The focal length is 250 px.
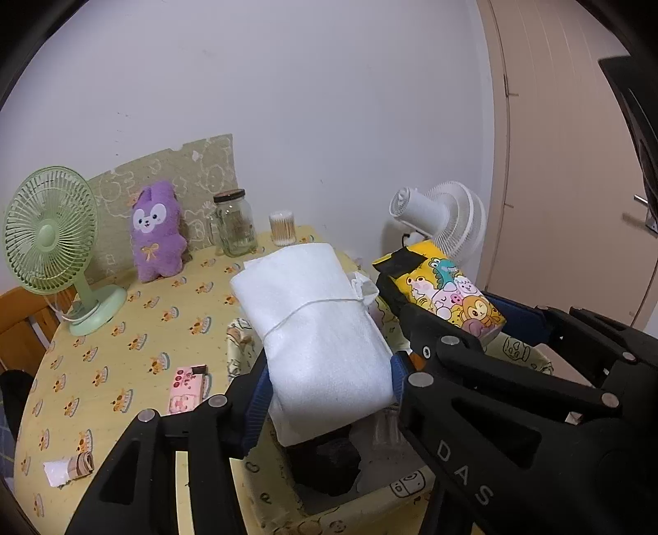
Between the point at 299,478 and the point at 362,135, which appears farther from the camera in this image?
the point at 362,135

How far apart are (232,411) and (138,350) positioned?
33.8 cm

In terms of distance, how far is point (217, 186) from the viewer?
54.7 cm

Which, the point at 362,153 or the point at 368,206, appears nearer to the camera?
the point at 362,153

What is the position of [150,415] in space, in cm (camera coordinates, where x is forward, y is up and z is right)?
(6.1, -4.3, -6.1)

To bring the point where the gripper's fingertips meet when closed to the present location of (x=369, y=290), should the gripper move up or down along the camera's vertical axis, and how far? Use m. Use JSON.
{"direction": "up", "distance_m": 0.033}

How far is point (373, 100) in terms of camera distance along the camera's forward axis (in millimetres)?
592

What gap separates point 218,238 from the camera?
611 millimetres

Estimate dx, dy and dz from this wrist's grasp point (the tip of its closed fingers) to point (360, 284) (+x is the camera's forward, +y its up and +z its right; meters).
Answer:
(0.005, 0.036, 0.015)

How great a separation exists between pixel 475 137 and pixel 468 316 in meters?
1.09

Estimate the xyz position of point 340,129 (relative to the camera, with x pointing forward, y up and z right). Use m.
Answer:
(0.606, 0.439, 0.023)

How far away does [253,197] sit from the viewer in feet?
1.98

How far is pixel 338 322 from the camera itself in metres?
0.11

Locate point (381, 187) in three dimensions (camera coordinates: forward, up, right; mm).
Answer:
(749, 318, 155)

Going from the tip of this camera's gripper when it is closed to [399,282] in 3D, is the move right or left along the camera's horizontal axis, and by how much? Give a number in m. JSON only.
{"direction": "right", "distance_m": 0.037}

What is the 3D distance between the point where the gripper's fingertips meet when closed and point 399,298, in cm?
4.7

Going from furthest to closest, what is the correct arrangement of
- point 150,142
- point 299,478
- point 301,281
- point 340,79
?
point 340,79
point 150,142
point 299,478
point 301,281

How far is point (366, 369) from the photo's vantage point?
10.2 centimetres

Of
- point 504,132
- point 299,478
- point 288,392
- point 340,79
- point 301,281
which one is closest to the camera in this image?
point 288,392

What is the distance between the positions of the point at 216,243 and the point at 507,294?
4.047ft

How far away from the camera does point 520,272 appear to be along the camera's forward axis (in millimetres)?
914

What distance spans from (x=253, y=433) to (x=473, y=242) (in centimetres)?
68.2

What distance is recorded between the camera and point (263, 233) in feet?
2.12

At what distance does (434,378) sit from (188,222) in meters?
0.66

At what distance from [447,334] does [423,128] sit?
0.87m

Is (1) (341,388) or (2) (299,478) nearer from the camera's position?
(1) (341,388)

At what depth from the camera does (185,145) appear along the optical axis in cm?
45.9
